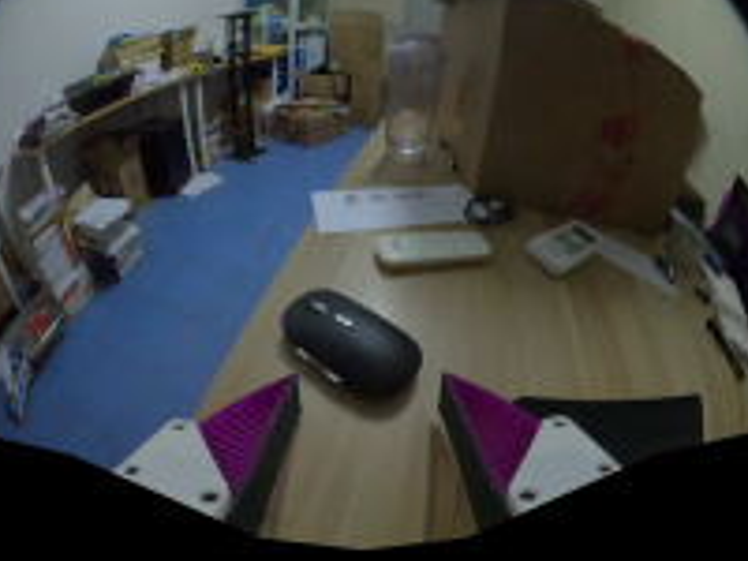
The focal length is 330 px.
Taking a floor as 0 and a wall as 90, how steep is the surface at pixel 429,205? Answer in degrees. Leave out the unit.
0
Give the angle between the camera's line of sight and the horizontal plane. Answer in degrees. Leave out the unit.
43
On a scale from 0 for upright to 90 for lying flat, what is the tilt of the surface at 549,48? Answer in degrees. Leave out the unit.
1
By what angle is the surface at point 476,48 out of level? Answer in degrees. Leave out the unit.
89
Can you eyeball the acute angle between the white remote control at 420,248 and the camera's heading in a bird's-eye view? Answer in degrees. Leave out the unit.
75
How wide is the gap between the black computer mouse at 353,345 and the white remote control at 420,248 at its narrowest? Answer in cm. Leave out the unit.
7.2
